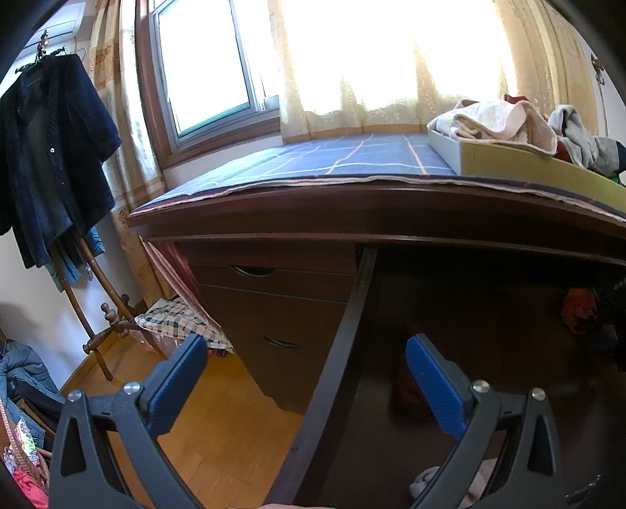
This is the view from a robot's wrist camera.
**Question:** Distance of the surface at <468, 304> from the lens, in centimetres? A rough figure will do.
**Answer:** 24

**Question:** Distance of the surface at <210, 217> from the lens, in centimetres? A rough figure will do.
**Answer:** 26

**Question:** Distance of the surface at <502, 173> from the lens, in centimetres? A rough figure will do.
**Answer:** 13

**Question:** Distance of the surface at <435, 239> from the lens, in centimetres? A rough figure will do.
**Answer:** 18

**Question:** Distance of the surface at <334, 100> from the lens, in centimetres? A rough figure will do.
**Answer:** 60

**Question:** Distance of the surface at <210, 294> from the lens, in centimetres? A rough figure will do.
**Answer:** 42

